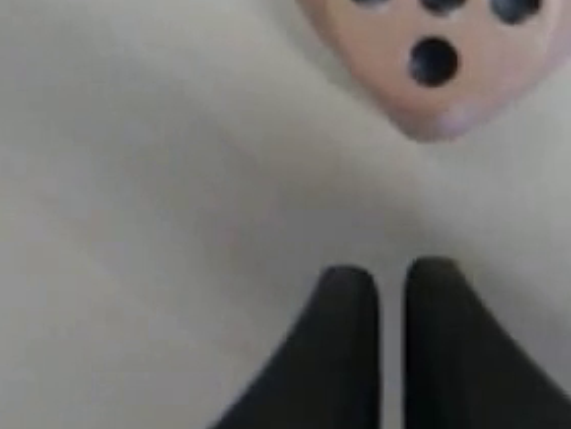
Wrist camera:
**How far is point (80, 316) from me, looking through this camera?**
Roughly 15.3 centimetres.

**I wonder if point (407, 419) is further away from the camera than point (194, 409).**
No.

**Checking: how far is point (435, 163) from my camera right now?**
Roughly 14.2 centimetres.

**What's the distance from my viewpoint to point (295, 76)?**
Roughly 14.0 centimetres.

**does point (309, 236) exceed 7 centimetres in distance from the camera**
Yes.

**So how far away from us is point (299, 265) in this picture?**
Roughly 14.8 centimetres.

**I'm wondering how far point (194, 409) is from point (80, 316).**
Roughly 2.2 centimetres.

